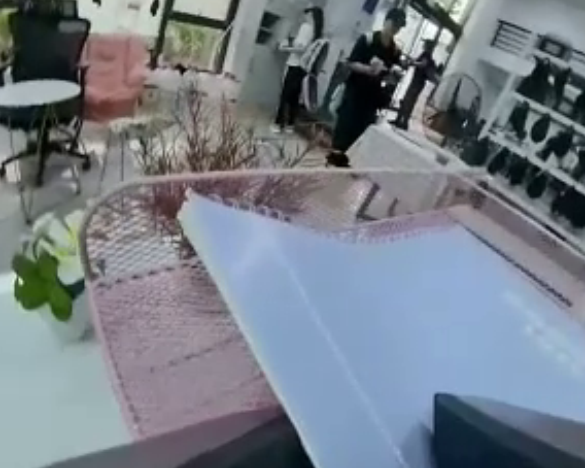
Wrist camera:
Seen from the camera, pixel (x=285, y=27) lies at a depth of 3.64 metres.
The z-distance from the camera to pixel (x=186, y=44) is 3.77 metres.
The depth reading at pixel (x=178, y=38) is 3.66 metres.
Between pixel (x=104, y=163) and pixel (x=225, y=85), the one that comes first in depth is pixel (x=104, y=163).
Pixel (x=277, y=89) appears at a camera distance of 4.08 metres.
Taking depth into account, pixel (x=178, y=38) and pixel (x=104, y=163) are 2.33 metres apart.
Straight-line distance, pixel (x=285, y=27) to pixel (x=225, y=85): 1.04 metres.
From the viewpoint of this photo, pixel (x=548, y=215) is 1.99 metres away.
